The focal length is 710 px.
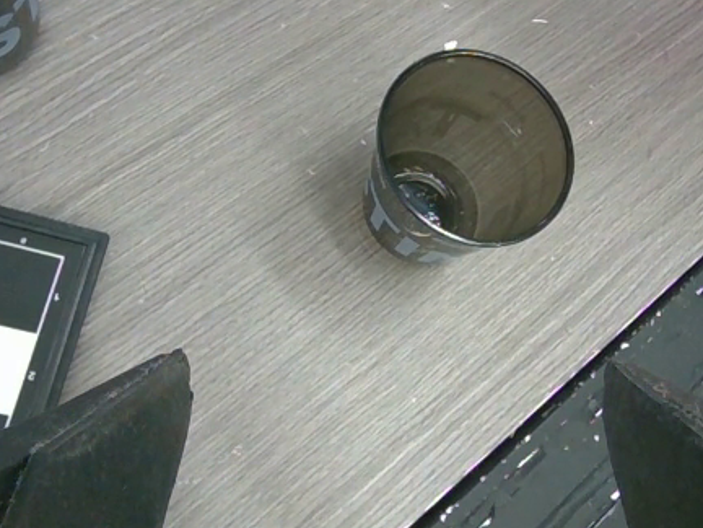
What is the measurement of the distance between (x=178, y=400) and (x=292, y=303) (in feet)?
0.70

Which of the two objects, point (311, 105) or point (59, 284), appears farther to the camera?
point (311, 105)

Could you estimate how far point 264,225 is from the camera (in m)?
0.36

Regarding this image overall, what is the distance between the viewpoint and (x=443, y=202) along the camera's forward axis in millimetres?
384

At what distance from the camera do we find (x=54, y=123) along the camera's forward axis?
0.35 m

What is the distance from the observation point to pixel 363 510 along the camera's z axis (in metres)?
0.34

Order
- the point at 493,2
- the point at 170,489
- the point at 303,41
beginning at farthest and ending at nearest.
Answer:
1. the point at 493,2
2. the point at 303,41
3. the point at 170,489

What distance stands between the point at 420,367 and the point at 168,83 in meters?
0.20

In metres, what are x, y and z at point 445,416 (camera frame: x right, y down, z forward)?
(0.049, 0.079, 0.360)

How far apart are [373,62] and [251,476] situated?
0.23 m

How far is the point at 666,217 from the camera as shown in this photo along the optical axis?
0.42 metres

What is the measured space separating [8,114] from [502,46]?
0.886 feet

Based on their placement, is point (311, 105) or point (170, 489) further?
point (311, 105)

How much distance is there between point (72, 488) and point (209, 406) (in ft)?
0.80

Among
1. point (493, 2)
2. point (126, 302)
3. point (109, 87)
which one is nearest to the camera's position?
point (126, 302)

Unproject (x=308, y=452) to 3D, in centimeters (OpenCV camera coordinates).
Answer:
(-2.0, 9.2, 34.3)

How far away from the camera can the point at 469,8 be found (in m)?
0.42

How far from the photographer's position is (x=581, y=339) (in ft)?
1.27

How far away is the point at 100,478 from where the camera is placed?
10.8 cm

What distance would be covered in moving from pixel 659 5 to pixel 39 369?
425 millimetres

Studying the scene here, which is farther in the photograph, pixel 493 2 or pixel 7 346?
pixel 493 2

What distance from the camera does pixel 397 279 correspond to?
37.3 centimetres

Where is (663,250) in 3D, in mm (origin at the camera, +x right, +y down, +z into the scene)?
(188, -8, 410)
